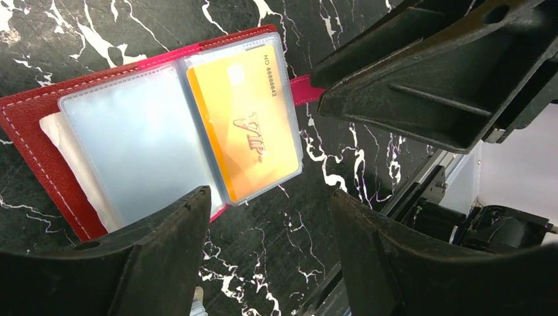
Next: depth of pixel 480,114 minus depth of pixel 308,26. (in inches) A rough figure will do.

-3 inches

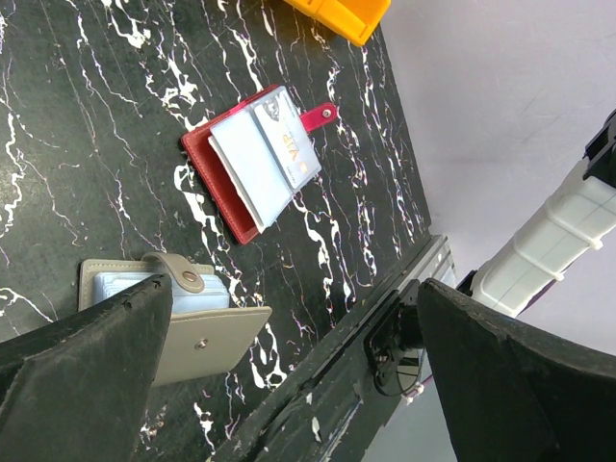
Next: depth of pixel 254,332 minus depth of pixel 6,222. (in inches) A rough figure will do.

3 inches

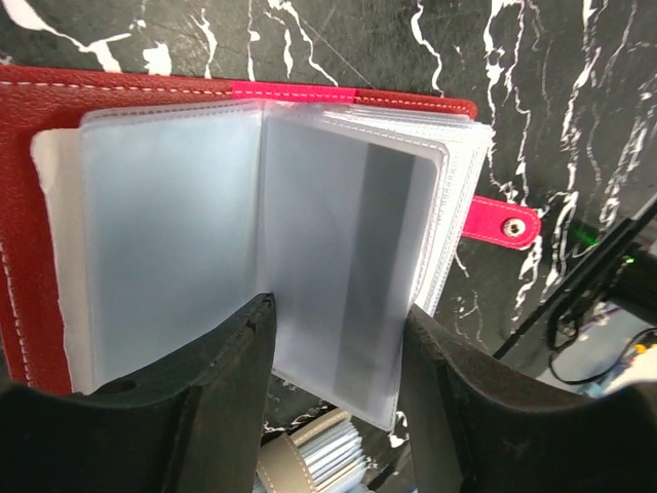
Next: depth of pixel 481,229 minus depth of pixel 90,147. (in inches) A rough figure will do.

4 inches

